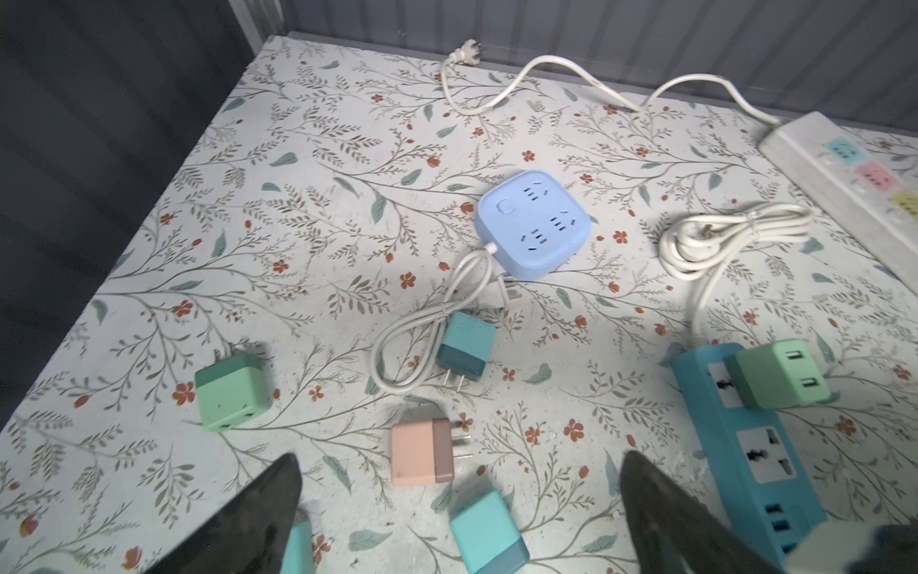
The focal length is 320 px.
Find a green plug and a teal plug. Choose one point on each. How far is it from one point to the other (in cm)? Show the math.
Green plug: at (231, 392), depth ≈ 24.9 cm
Teal plug: at (464, 346), depth ≈ 27.2 cm
Offset across the image ≈ 18.3 cm
Depth offset = 27.2 - 24.9 = 2.3 cm
Distance = √(offset across the image² + depth offset²) = √(18.3² + 2.3²) = 18.4 cm
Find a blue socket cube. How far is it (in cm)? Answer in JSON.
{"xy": [533, 224], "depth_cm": 32.1}
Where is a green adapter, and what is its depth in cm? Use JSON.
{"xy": [779, 372], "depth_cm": 22.7}
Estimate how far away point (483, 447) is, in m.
0.266
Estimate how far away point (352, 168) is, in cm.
37.8
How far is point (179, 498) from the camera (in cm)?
24.2
